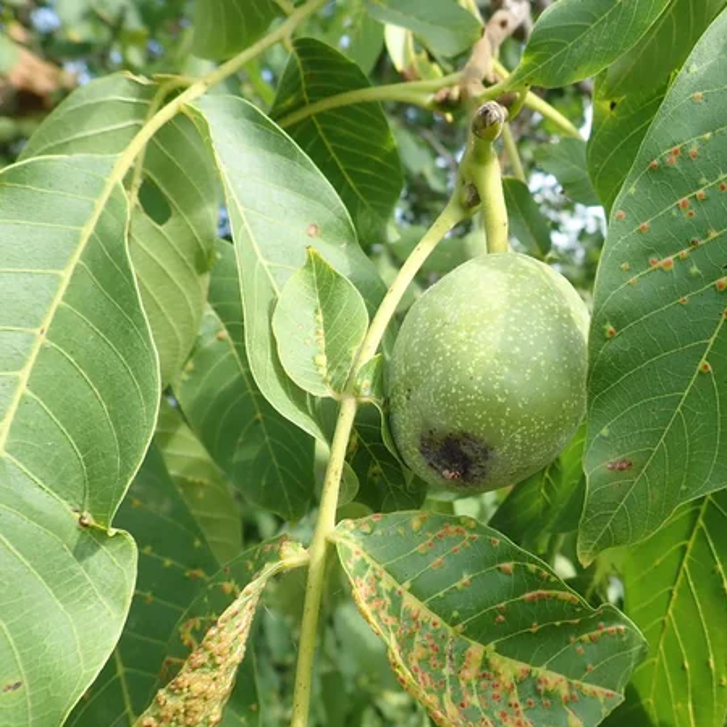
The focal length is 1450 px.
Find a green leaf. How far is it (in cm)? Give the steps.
Pixel: (278, 235)
Edge pixels: (246, 102), (320, 438)
Size in pixels = sqrt((320 - 246)^2 + (438 - 102)^2) = 344 px
True size: about 7.4 cm
Depth = focal length * true size / size in pixels = 1450 * 7.4 / 344 = 31.2 cm
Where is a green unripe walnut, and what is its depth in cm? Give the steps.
Pixel: (490, 375)
Edge pixels: (445, 485), (532, 259)
Size in pixels = sqrt((532 - 445)^2 + (485 - 259)^2) = 242 px
True size: about 4.8 cm
Depth = focal length * true size / size in pixels = 1450 * 4.8 / 242 = 28.8 cm
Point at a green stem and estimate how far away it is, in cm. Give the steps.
Pixel: (375, 96)
Edge pixels: (280, 120), (459, 79)
Size in pixels = sqrt((459 - 280)^2 + (120 - 79)^2) = 184 px
True size: about 4.6 cm
Depth = focal length * true size / size in pixels = 1450 * 4.6 / 184 = 36.2 cm
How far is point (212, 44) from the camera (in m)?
0.382
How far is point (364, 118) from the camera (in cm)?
38.6
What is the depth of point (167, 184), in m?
0.359
